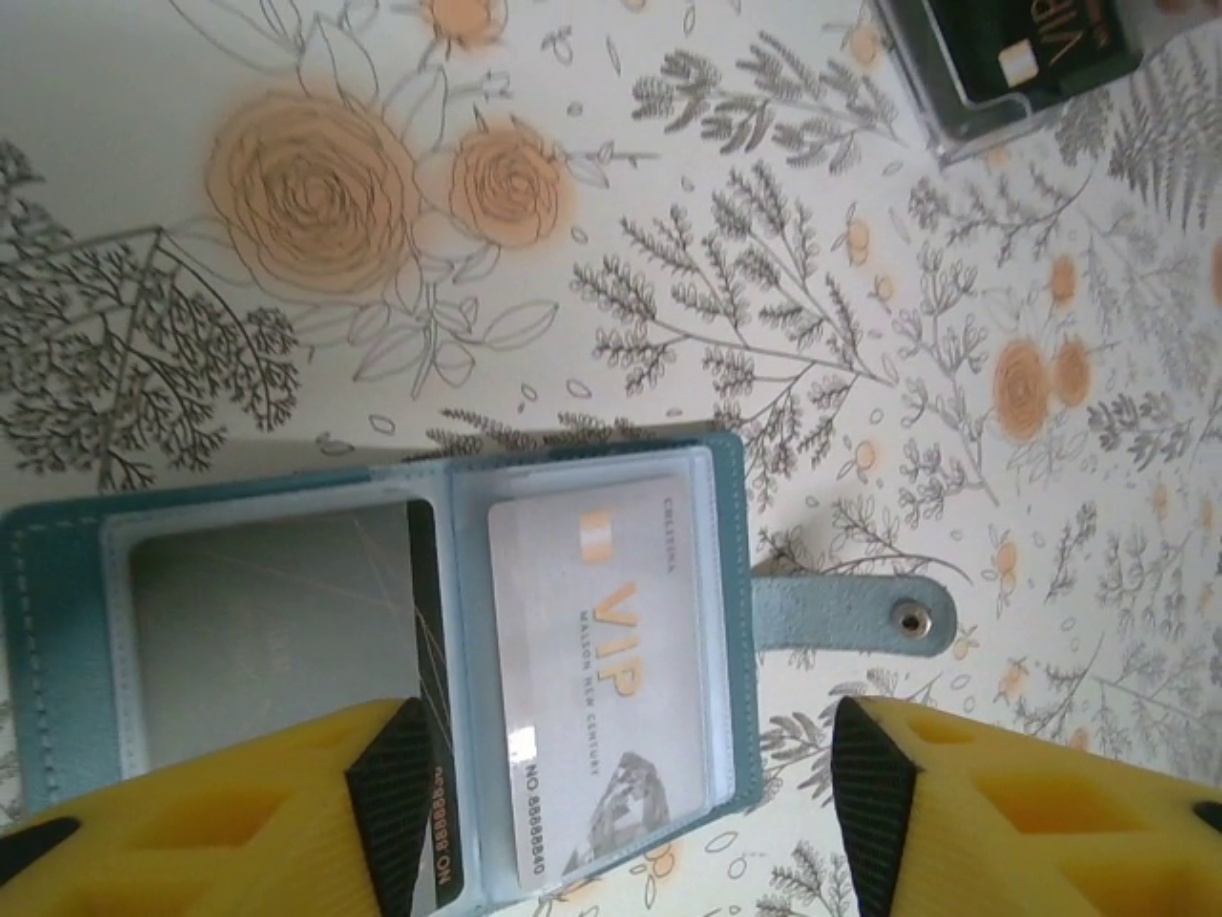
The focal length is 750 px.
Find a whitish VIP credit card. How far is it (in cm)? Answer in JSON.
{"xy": [592, 564], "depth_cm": 16.9}
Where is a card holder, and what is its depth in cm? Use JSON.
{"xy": [184, 621], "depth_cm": 12.0}
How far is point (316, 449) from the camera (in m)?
0.147
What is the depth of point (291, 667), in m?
0.131
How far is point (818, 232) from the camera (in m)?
0.225
